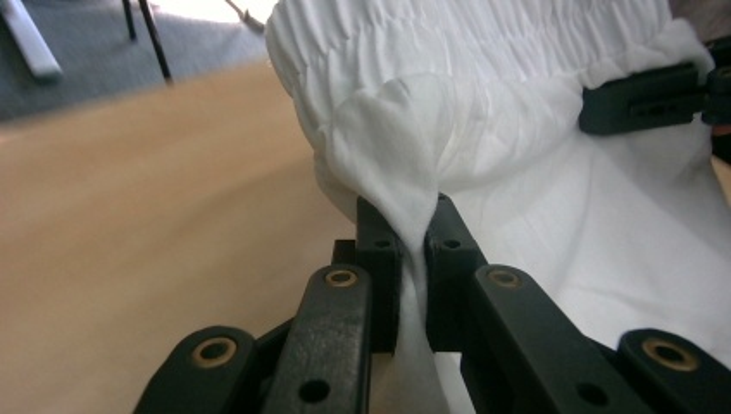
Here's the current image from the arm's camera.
From the lens, point (35, 271) is about 8in away.
From the lens, point (545, 71) is about 6in away.
From the lens, point (37, 68) is about 44in away.
From the lens, point (197, 240) is about 9in away.
From the lens, point (226, 238) is about 9in away.
From the lens, point (511, 133) is about 5in away.
In this image, the depth of point (456, 145) is roughly 5in.
